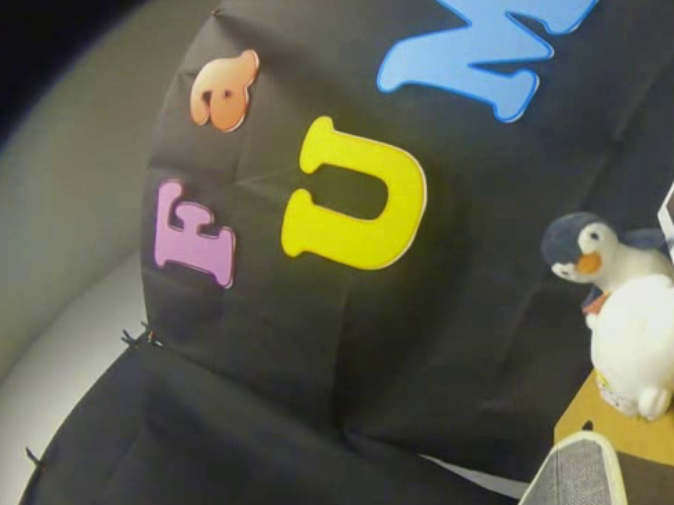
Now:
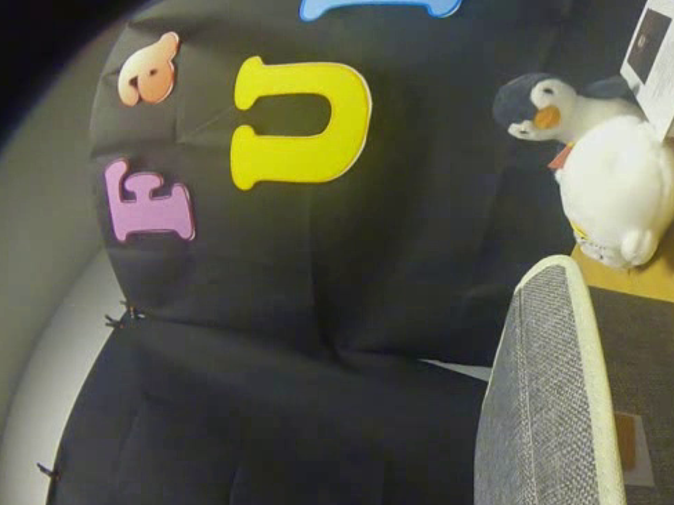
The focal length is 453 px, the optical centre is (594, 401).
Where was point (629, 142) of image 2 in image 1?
[660, 306]
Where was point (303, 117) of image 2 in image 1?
[359, 198]
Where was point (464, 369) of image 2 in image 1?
[462, 471]
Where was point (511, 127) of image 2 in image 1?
[555, 266]
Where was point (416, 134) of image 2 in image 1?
[463, 244]
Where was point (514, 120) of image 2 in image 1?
[559, 260]
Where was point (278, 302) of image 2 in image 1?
[298, 371]
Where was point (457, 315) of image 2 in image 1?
[468, 423]
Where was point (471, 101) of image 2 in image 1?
[518, 218]
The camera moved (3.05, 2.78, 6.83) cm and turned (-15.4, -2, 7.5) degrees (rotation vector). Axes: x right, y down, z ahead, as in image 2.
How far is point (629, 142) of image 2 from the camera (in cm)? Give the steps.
Match in image 1: (660, 306)
Lens distortion: too large to triangulate
Depth ≈ 37.7 cm
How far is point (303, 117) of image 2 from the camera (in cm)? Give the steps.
Match in image 1: (359, 198)
Lens distortion: too large to triangulate
Depth ≈ 51.9 cm
